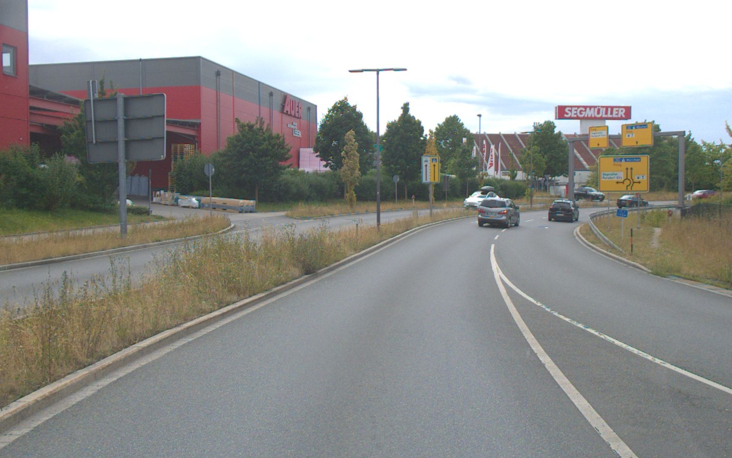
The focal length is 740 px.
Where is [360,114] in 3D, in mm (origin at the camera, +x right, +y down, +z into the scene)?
(-470, -10068, 67731)

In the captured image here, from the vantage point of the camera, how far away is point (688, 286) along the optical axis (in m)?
17.9

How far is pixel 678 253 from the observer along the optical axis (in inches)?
1015

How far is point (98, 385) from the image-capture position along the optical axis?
640 centimetres

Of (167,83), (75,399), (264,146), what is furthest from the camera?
(167,83)

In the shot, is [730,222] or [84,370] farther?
[730,222]

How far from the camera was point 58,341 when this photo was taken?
23.8 ft

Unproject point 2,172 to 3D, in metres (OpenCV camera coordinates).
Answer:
(-15.76, -2.35, 31.58)

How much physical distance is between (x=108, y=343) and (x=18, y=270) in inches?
383

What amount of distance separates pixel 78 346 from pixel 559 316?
24.3 ft

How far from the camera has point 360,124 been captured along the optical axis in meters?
67.1

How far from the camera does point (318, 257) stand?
16.3 m

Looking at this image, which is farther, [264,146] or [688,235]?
[264,146]

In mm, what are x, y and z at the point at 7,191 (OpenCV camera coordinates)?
(-15756, -1574, 32049)

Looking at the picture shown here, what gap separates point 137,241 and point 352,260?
27.1 ft

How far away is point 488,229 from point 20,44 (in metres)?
26.9

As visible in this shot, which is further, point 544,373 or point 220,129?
point 220,129

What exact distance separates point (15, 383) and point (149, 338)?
223cm

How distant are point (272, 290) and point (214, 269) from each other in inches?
43.9

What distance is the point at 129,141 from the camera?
88.5ft

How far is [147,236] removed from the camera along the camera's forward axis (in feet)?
80.6

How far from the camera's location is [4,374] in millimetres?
6856

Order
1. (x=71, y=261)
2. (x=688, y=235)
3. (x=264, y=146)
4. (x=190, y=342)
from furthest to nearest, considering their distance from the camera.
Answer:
(x=264, y=146)
(x=688, y=235)
(x=71, y=261)
(x=190, y=342)
